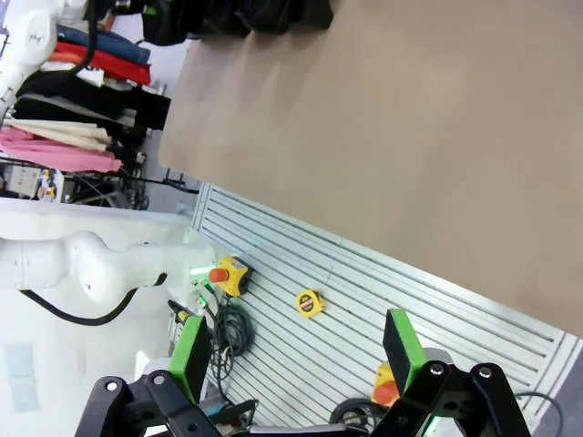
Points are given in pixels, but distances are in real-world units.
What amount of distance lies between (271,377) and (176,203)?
1.959 m

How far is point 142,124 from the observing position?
172.0 centimetres

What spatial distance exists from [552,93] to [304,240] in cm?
58.3

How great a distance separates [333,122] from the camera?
1.820 ft

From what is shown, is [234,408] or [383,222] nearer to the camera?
[383,222]

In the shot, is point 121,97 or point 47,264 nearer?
point 47,264

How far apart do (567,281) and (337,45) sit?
1.797 feet

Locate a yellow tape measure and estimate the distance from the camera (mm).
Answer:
(309, 303), 714 mm

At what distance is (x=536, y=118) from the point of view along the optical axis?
0.345 metres

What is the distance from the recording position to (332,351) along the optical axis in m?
0.690

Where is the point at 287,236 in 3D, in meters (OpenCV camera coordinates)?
(-0.008, 0.025, 0.787)

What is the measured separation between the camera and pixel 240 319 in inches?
33.30

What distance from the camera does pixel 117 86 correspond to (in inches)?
59.16

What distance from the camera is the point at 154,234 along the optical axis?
1.944 m

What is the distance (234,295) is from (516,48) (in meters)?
0.807

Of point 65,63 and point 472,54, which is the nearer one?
point 472,54

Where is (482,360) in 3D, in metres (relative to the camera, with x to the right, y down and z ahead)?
(0.343, 0.242, 0.487)

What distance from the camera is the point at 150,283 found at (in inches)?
31.28
